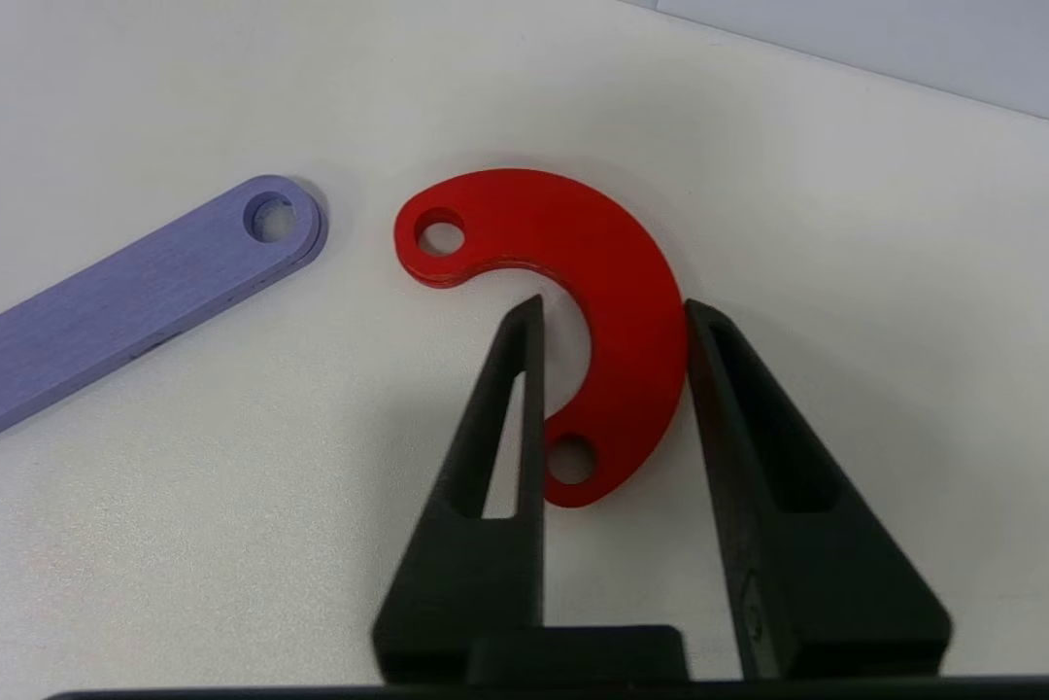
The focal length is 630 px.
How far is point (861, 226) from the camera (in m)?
0.136
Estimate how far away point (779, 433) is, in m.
0.091
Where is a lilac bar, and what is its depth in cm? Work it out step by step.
Position in the image: (128, 300)
Endpoints: (103, 260), (151, 350)
Apparent span = sqrt((151 - 103)^2 + (350 - 260)^2) = 102 px
True span ≈ 2.0 cm
Depth = focal length * true span / apparent span = 630 * 2.0 / 102 = 12.4 cm
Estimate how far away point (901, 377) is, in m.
0.131
